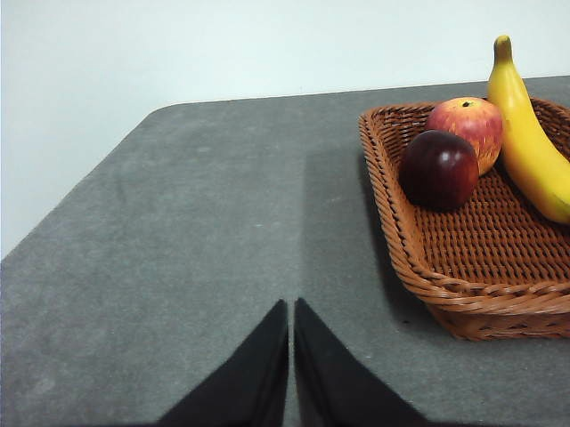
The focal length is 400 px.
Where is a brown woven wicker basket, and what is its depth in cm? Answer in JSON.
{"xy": [485, 262], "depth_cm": 29.2}
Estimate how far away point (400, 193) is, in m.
0.338
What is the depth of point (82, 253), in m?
0.364
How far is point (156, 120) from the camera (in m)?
0.680
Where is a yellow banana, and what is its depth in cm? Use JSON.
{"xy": [539, 169], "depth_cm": 32.6}
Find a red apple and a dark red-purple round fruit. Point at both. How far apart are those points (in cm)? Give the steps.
Red apple: pixel (469, 117), depth ≈ 35.4 cm
Dark red-purple round fruit: pixel (438, 177), depth ≈ 32.4 cm
Offset in the image plane ≈ 6.6 cm
Depth offset = 35.4 - 32.4 = 3.0 cm
Straight-line distance = √(offset in the image plane² + depth offset²) = √(6.6² + 3.0²) = 7.2 cm
